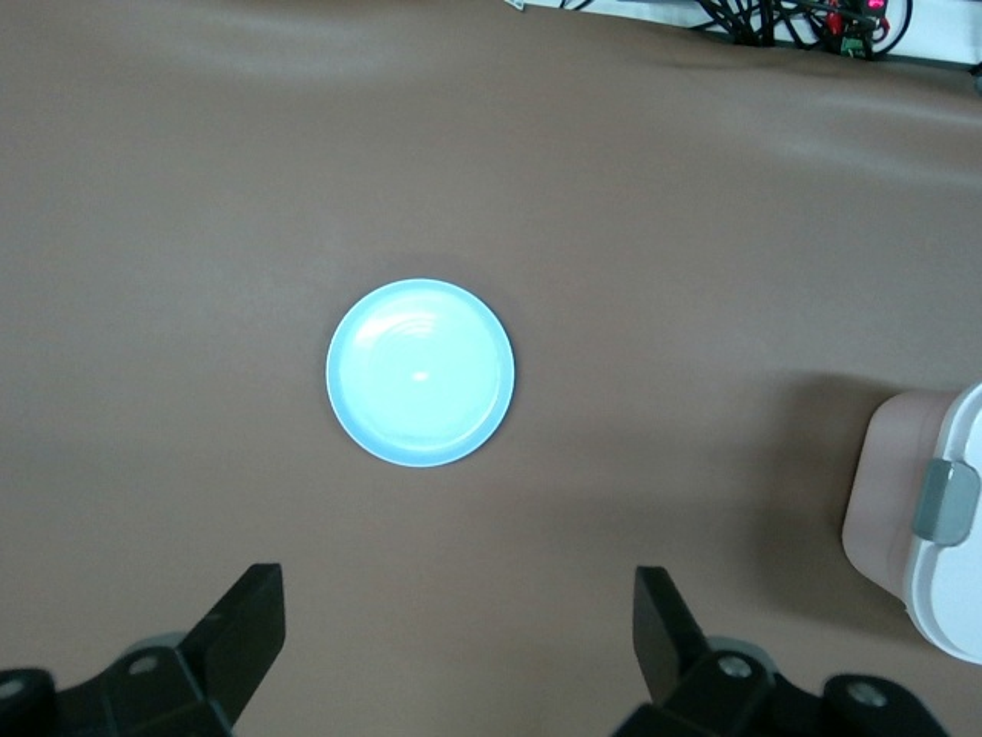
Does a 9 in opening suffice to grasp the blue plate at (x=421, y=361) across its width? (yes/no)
yes
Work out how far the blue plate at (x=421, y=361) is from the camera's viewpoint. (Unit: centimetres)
60.0 cm
